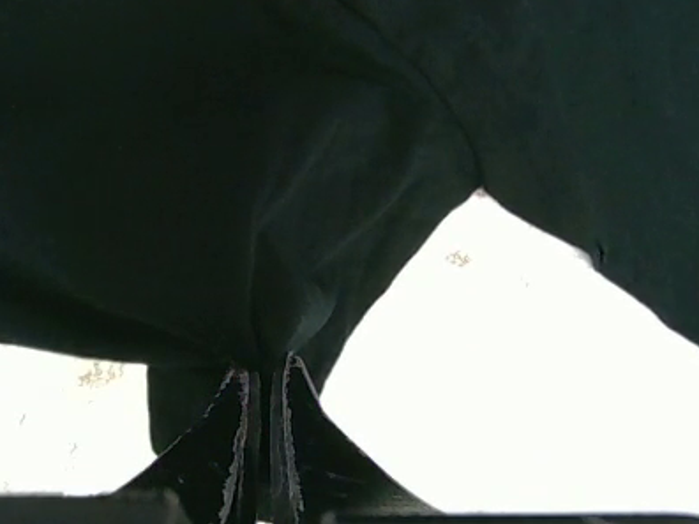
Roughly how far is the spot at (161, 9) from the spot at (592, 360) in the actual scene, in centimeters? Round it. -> 22 centimeters
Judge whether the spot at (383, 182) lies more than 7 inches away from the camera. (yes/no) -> yes
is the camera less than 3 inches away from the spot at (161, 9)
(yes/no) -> no
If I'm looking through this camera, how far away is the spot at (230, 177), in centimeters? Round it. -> 20 centimeters
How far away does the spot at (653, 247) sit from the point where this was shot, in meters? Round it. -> 0.29 meters
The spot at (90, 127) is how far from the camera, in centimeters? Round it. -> 19 centimeters
